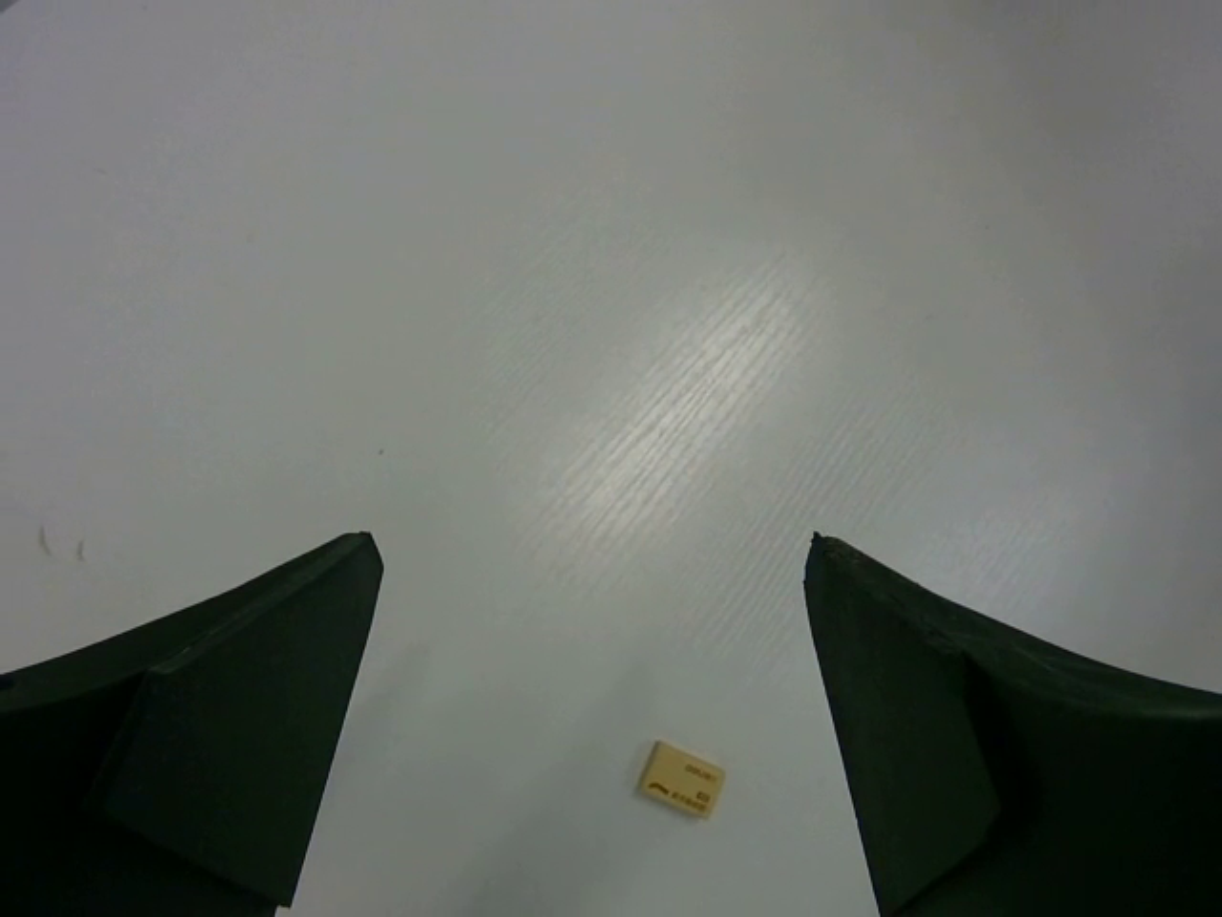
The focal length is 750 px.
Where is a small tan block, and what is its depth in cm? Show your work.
Pixel: (676, 778)
Opposite edges: (646, 765), (717, 796)
Span in pixels = √((717 - 646)² + (796 - 765)²) = 77 px
True span ≈ 3.4 cm
Distance from the camera = focal length × true span / span in pixels = 750 × 3.4 / 77 = 33.1 cm
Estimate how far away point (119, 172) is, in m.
0.37
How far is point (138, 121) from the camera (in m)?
0.37
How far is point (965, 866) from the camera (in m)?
0.08
